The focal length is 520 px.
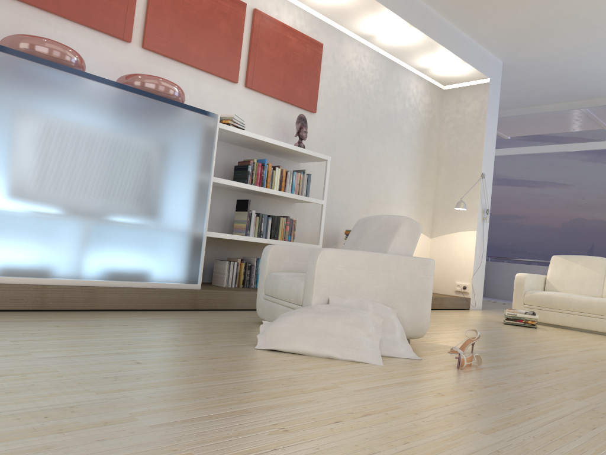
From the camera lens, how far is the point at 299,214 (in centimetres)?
581

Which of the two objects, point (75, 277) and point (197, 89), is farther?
point (197, 89)

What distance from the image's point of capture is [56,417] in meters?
1.46

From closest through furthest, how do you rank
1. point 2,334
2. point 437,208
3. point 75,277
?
point 2,334
point 75,277
point 437,208

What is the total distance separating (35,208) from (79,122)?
0.62 metres

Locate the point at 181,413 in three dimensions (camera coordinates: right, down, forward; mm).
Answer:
(-370, 568, 1606)

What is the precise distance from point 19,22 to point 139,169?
4.48 ft

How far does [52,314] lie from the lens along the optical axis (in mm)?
3189

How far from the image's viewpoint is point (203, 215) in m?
4.11

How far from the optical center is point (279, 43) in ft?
17.9

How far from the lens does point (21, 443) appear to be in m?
1.26

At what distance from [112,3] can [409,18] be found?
3288mm

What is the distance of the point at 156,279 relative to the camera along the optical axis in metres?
3.85

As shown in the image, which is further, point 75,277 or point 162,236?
point 162,236

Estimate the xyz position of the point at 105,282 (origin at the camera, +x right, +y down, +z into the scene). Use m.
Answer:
(-1.35, 0.37, 3.57)

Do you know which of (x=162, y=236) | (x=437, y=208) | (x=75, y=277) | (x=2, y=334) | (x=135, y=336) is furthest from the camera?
(x=437, y=208)

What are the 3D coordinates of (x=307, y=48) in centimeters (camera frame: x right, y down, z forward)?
(5, -195, 575)

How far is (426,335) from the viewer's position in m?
4.06

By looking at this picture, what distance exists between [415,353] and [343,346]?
62 centimetres

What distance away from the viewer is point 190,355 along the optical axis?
8.03 feet

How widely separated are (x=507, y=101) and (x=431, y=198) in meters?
2.98

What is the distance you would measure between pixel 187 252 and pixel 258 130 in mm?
1825

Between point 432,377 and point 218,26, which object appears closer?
point 432,377
